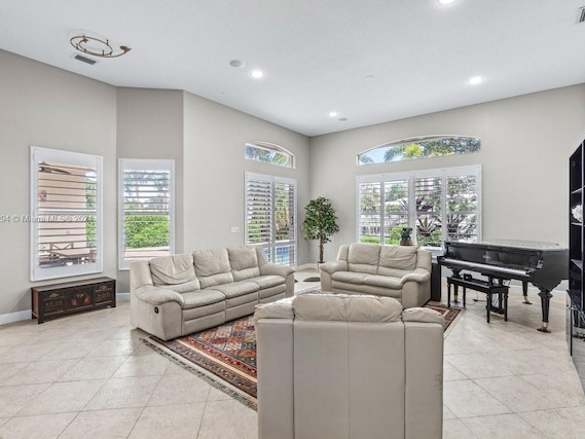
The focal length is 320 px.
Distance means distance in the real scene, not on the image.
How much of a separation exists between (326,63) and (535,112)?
3.95 metres

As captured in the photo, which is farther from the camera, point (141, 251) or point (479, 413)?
point (141, 251)

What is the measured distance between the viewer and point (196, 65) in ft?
14.9

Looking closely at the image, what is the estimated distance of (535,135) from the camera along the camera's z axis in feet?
18.3

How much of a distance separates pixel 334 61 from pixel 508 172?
3916 millimetres

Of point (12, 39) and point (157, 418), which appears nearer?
point (157, 418)

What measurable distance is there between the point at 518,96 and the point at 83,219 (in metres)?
7.66

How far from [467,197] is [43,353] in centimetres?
696

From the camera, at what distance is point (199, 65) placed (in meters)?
4.53

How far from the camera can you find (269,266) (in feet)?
17.2

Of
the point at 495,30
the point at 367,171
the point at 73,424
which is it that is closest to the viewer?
the point at 73,424

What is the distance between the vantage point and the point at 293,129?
25.8ft

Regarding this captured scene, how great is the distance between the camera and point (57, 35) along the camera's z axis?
3801 mm

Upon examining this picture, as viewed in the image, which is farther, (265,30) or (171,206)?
(171,206)

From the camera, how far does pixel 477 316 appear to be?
14.5 ft

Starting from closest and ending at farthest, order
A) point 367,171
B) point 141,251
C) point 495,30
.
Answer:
point 495,30 < point 141,251 < point 367,171

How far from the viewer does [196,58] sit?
432 cm

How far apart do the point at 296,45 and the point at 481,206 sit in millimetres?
4583

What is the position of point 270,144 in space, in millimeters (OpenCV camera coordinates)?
(-500, -1739, 7382)

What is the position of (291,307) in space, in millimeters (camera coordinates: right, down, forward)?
(-6, 527, 1897)

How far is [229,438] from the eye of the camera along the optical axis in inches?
80.6

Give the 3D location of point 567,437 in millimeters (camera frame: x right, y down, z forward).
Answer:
(1769, 1405, 2042)

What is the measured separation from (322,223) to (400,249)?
104 inches
